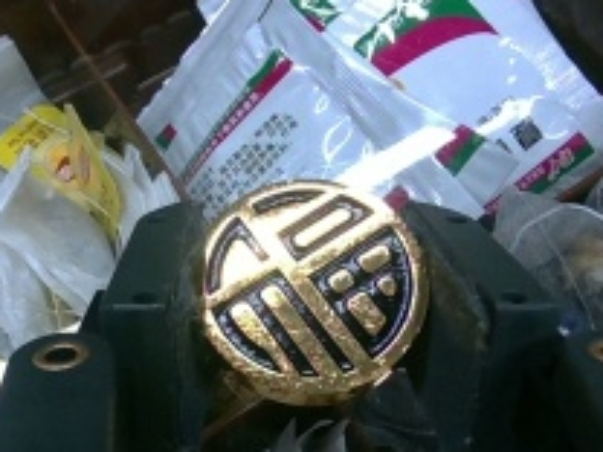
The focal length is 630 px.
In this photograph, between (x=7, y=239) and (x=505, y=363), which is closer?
(x=505, y=363)

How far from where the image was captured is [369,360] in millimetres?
95

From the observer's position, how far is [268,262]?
10.1cm

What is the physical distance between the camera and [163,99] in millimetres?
195

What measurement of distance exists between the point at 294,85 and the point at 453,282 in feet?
0.304

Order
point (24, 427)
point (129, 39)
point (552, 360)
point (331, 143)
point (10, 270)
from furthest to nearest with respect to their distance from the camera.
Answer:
1. point (129, 39)
2. point (331, 143)
3. point (10, 270)
4. point (552, 360)
5. point (24, 427)

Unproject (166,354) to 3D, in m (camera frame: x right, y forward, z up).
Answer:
(-0.017, 0.078, -0.016)

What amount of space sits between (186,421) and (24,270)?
6.7cm

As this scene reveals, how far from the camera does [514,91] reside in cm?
17.3

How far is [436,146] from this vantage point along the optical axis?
0.507 ft

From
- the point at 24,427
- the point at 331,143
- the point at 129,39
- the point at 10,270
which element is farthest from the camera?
the point at 129,39

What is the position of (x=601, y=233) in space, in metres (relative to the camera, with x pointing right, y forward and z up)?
(0.064, 0.140, -0.002)

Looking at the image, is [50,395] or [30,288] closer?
[50,395]

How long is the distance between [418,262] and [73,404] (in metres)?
0.059

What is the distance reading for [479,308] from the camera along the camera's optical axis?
0.271 ft

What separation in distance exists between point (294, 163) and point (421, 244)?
6.7 centimetres

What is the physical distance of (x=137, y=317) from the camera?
0.077 metres

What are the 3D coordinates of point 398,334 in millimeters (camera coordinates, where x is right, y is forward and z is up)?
(15, 97, -17)

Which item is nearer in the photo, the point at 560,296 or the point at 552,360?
the point at 552,360

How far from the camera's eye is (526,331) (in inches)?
3.15

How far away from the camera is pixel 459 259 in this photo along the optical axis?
0.092m

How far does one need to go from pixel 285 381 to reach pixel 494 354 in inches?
1.20

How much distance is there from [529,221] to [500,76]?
0.167 feet
